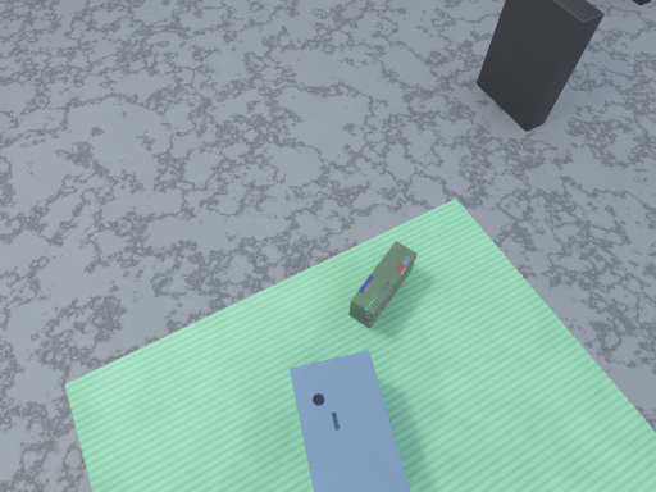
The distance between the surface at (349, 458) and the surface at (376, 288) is 0.19 m.
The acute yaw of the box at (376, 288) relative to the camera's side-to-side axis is 54°.
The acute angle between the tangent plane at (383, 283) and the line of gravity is 89°.
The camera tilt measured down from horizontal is 59°.
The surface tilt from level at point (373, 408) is 0°.
